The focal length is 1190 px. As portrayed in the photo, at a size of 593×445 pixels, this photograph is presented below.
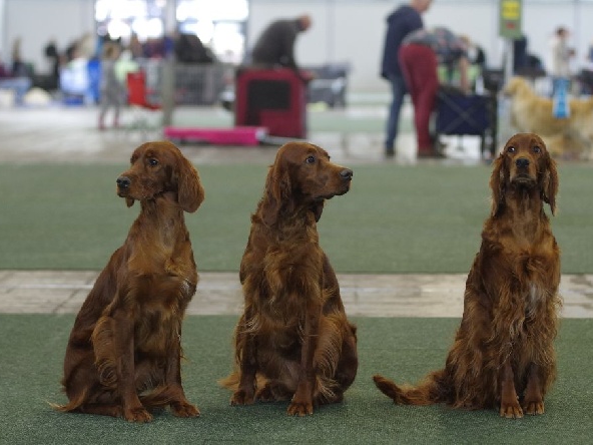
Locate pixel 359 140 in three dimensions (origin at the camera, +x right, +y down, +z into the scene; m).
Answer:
(0.90, -1.17, 17.07)

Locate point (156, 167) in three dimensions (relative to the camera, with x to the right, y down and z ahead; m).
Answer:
(-0.45, -0.17, 3.81)

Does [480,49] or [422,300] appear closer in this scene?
[422,300]

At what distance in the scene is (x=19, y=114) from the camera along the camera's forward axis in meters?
25.2

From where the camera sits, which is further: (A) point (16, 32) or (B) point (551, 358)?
(A) point (16, 32)

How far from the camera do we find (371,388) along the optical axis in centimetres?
449

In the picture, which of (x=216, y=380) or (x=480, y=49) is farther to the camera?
(x=480, y=49)

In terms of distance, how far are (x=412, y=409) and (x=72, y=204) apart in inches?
243

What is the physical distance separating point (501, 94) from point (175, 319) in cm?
1274

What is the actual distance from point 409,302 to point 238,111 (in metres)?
10.6

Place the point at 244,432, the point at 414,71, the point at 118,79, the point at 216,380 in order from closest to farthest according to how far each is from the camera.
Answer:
the point at 244,432 → the point at 216,380 → the point at 414,71 → the point at 118,79

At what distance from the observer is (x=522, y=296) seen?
3852 mm

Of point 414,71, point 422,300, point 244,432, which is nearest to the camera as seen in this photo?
point 244,432

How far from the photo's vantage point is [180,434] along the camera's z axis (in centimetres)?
383

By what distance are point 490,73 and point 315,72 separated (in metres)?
6.49

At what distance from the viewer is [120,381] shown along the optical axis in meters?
3.90

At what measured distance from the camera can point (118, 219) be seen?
890 cm

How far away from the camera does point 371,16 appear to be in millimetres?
40638

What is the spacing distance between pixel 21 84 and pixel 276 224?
96.8 ft

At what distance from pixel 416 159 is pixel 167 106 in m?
4.94

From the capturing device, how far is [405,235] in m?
8.31

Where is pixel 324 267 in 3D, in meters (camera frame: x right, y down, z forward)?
(0.09, 0.15, 4.04)

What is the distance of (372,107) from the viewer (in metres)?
29.9
